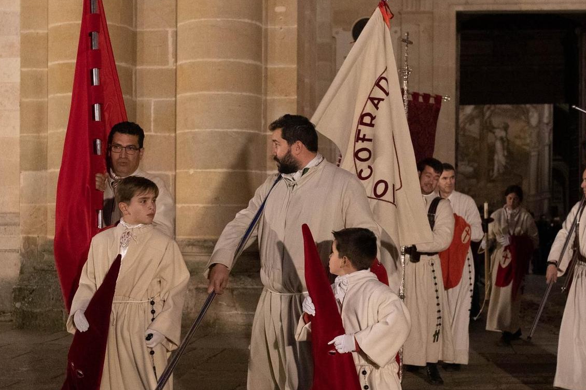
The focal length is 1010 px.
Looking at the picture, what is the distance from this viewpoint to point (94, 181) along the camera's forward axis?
588cm

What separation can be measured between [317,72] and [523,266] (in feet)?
14.5

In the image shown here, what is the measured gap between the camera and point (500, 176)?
106 ft

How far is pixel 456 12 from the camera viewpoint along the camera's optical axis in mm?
15297

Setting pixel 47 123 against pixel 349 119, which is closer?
pixel 349 119

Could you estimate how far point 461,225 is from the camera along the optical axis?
27.1ft

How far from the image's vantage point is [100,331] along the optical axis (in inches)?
171

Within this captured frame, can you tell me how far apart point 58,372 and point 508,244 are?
4835 mm

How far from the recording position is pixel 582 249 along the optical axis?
22.5 ft

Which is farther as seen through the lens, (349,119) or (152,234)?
(349,119)

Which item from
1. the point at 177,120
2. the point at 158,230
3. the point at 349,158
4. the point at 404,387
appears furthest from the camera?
the point at 177,120

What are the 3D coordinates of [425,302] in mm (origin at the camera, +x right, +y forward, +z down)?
(999, 7540, 815)

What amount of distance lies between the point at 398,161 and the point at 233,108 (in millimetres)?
4260

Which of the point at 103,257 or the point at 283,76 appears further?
the point at 283,76

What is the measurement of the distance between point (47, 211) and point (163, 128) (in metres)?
1.42

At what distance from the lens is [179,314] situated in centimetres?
464

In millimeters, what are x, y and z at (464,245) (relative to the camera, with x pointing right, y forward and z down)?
(1425, 8296, 424)

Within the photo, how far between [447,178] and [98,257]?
13.4 feet

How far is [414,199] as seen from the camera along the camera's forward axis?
581 centimetres

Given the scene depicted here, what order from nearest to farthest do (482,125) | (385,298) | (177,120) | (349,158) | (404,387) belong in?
1. (385,298)
2. (349,158)
3. (404,387)
4. (177,120)
5. (482,125)

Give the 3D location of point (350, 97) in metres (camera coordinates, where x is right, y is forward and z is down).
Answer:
(0.33, 5.72, -0.55)

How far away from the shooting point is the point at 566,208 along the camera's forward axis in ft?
65.4

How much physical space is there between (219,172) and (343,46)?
6145 mm
